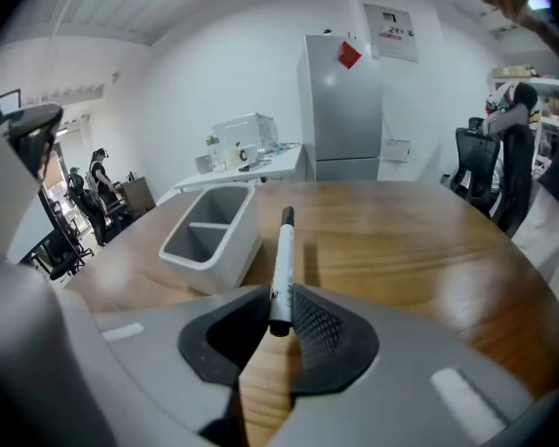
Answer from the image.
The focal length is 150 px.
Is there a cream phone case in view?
No.
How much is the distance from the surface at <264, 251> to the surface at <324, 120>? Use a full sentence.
The segment joining the surface at <264, 251> and the surface at <324, 120> has a length of 95 cm.
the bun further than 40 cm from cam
I can't spot any bun.
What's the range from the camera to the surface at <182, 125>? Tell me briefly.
The depth of the surface at <182, 125> is 153 cm.
